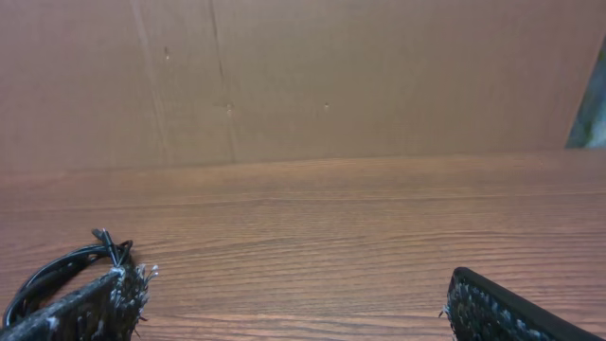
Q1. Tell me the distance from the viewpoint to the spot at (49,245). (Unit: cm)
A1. 42.8 cm

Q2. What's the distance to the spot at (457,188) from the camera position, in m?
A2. 0.495 m

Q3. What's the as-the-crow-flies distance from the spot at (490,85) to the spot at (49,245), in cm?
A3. 76.7 cm

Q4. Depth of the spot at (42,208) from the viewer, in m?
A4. 0.526 m

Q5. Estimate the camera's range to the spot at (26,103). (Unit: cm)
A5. 61.4 cm

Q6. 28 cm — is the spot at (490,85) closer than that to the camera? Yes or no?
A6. No

